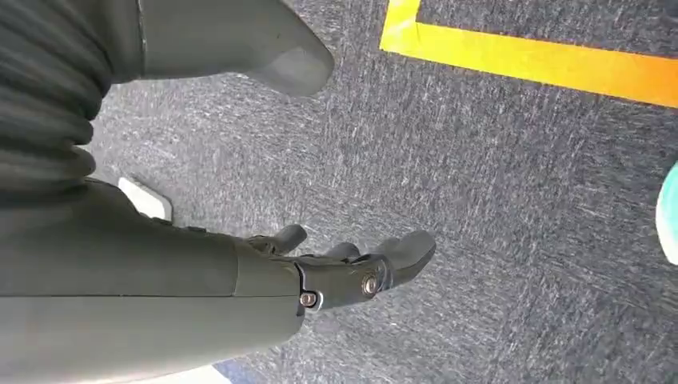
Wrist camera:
[request] what is distance of pixel (373, 47) to the camera
I need it in cm. Digits only.
[reply] 69.7
[request] What's the distance to pixel (117, 99) from the camera position, in cm? Digits only.
[reply] 122.5
[request] What's the camera depth reading for pixel (213, 183), in cm? Digits only.
[reply] 104.4
[request] More than 100 centimeters between the camera and pixel (519, 151)?
[reply] no
[request] In terms of distance to the camera, which is greater: pixel (164, 187) or pixel (343, 73)?
[reply] pixel (164, 187)
[request] Distance of pixel (373, 47) relative to pixel (117, 99), in cm? Digits only.
[reply] 101.1
[request] Length of the straight line joining pixel (164, 187) and pixel (519, 151), in cm? Digits only.
[reply] 108.8
[request] Pixel (403, 96) — depth, in cm? Digits only.
[reply] 68.7
